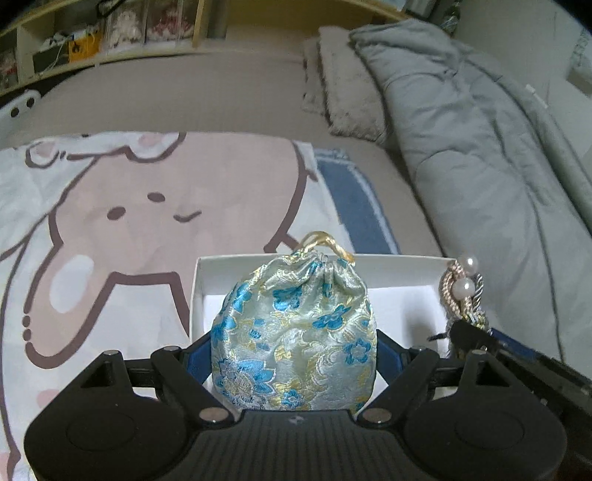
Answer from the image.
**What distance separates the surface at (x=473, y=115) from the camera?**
about 39.4 cm

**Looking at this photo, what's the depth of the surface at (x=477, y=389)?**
about 6.1 cm

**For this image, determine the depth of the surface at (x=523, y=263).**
about 27.3 cm

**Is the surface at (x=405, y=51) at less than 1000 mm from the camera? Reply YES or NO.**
YES

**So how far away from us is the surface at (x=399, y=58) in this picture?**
about 41.1 cm

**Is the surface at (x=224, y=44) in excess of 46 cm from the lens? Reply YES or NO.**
YES

